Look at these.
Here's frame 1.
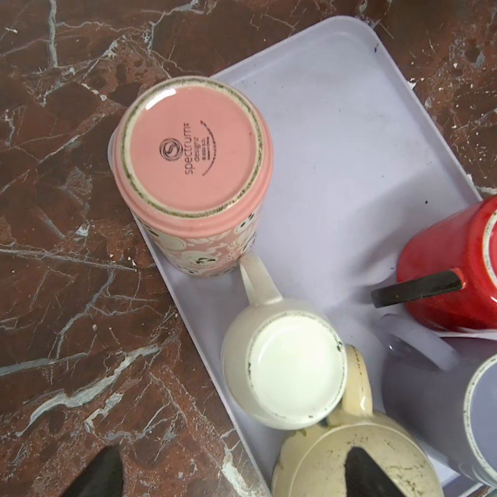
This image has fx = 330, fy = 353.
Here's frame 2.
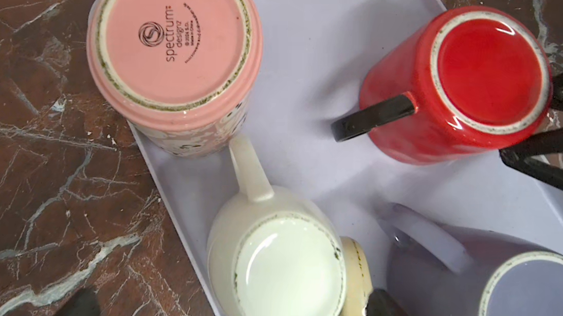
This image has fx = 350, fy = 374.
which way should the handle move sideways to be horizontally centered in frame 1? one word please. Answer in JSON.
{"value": "left"}
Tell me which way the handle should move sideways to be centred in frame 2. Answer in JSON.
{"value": "left"}
